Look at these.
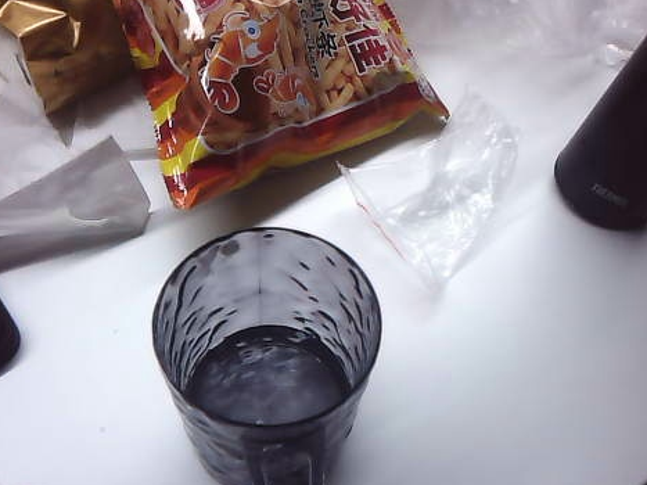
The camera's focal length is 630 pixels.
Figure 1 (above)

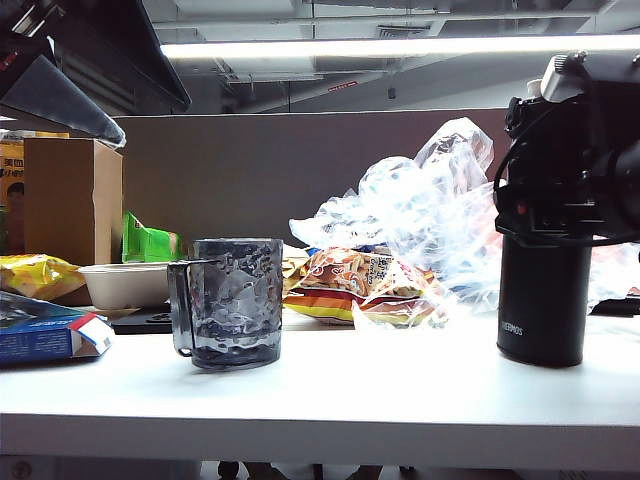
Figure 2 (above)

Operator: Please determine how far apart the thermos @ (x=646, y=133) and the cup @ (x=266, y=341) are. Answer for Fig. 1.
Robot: ~21.4 cm
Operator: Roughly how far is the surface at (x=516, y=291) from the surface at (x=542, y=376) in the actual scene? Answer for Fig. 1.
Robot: ~4.9 cm
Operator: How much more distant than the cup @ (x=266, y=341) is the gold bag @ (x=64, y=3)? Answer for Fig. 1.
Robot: ~5.7 cm
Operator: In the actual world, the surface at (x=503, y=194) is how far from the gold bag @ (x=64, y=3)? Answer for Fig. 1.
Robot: ~26.7 cm
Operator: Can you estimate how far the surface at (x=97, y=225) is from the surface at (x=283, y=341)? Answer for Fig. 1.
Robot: ~11.8 cm
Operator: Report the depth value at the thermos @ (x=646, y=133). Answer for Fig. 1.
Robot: ~31.1 cm
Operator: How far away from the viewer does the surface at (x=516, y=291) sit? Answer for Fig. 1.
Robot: ~33.8 cm
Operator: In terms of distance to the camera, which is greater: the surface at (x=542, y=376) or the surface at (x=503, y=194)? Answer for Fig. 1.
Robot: The surface at (x=503, y=194)
